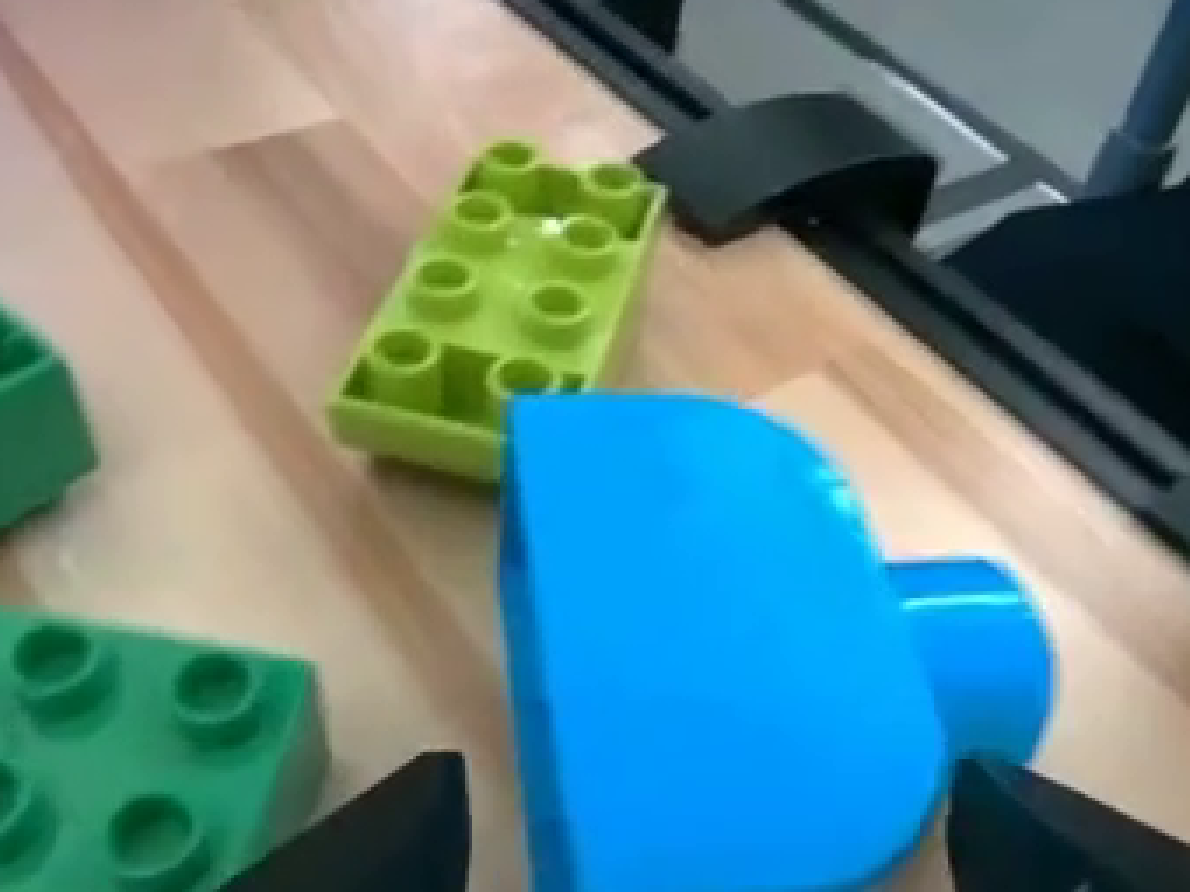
the lime brick seen at (502, 292) span across (millimeters) ... 32
the blue rounded brick seen at (719, 711) vs the lime brick seen at (502, 292) nearer camera ... blue rounded brick
the blue rounded brick seen at (719, 711) to the lime brick seen at (502, 292) straight line (millimeters) ... 84
